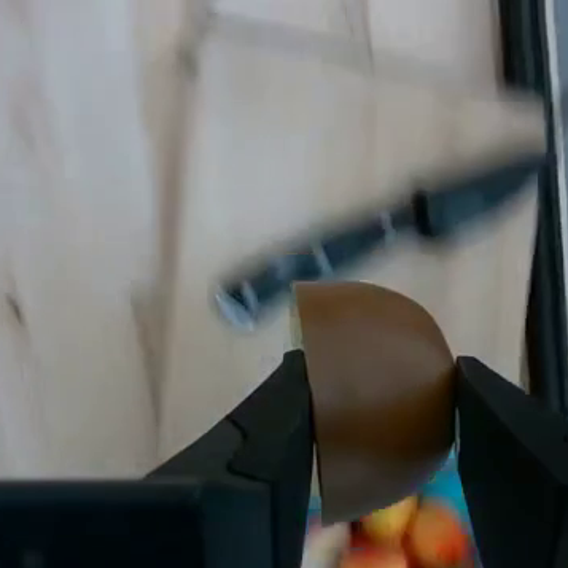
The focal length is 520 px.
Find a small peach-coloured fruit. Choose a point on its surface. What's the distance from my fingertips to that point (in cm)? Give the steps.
Where the fingertips would meet: at (384, 375), depth ~ 10.9 cm
Small peach-coloured fruit: at (385, 524), depth ~ 23.4 cm
Ahead = object depth - fingertip depth = 23.4 - 10.9 = 12.5 cm
Right of the fingertips ~ 1.3 cm
Down from the fingertips ~ 8.9 cm
Distance = sqrt(ahead**2 + right**2 + down**2) = sqrt(12.5**2 + 1.3**2 + 8.9**2) = 15.4 cm
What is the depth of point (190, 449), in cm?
6.6
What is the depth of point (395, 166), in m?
0.27
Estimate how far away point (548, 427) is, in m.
0.07
